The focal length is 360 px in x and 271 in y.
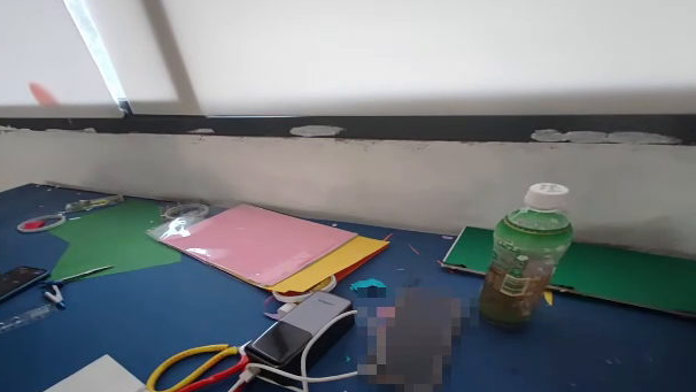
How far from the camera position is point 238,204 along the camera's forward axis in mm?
836

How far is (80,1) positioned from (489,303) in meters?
0.935

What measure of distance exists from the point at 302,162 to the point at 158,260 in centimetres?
34.9

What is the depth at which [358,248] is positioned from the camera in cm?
59.3

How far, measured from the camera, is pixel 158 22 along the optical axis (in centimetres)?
66.9

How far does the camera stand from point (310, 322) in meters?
0.368

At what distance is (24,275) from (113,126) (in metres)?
0.505

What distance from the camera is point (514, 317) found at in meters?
0.401

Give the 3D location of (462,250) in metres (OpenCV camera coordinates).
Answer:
(0.176, 0.113, 0.567)

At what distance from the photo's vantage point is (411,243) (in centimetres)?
61.3

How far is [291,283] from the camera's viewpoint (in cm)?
49.1

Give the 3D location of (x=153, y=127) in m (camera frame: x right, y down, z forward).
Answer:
(-0.436, -0.200, 0.824)

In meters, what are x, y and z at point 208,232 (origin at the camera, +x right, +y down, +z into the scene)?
(-0.273, 0.093, 0.683)

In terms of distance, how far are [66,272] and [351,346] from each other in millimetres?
520

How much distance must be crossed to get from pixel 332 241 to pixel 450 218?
0.213 meters

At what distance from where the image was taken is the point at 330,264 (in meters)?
0.539

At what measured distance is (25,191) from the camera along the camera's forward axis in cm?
108.8

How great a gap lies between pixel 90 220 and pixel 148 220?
0.526 ft
